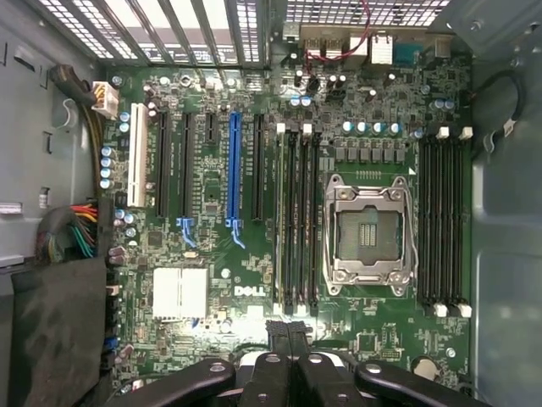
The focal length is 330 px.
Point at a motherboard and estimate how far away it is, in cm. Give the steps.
Position in the image: (286, 194)
Edges: (116, 217), (469, 220)
Apparent size = √((469 - 116)² + (220 - 217)²) = 353 px
Physical size ≈ 30.7 cm
Depth = focal length · physical size / apparent size = 330 · 30.7 / 353 = 28.7 cm
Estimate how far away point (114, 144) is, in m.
0.29
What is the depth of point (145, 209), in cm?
29.1
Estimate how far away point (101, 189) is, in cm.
29.0
